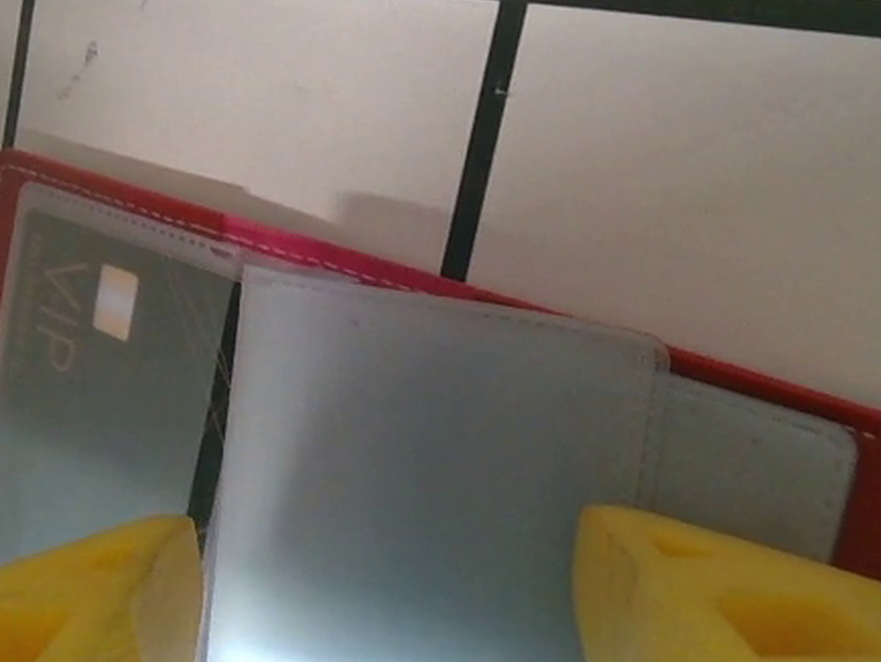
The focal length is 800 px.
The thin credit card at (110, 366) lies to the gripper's left.
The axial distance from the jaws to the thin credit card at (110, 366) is 4.2 cm.
